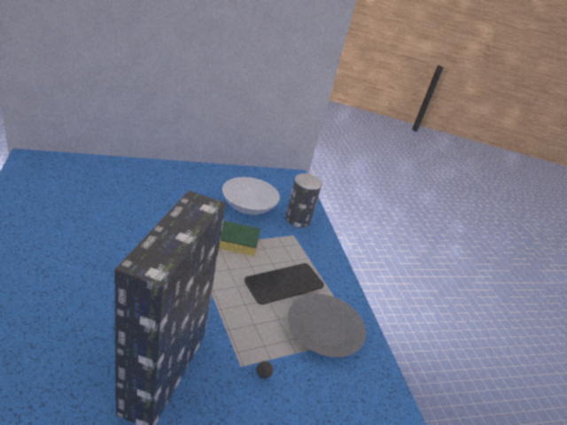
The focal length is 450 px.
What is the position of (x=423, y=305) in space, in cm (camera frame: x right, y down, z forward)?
(63.4, 42.2, 203.7)

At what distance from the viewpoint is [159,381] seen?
584 mm

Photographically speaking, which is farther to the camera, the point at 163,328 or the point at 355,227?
the point at 355,227

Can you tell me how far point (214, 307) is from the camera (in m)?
0.842

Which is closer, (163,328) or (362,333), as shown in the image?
(163,328)

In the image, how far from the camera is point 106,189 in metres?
1.069

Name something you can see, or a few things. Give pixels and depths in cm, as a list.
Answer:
- can (303, 200): 105.3 cm
- bowl (250, 195): 116.6 cm
- plate (327, 325): 85.8 cm
- sponge (239, 238): 97.5 cm

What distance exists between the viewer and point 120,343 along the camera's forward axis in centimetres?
54.8

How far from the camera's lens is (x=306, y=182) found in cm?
104.5

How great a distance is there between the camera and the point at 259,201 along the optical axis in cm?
115.5

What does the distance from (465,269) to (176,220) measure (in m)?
2.084

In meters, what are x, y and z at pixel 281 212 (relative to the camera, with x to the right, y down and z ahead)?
(-0.006, 0.001, 1.141)

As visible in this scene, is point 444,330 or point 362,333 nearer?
point 362,333

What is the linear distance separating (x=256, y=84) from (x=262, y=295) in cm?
56.7

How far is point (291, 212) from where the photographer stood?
1083 millimetres

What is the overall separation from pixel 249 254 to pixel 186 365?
0.313 m

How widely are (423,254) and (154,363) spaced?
2.018 m

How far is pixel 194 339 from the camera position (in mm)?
712
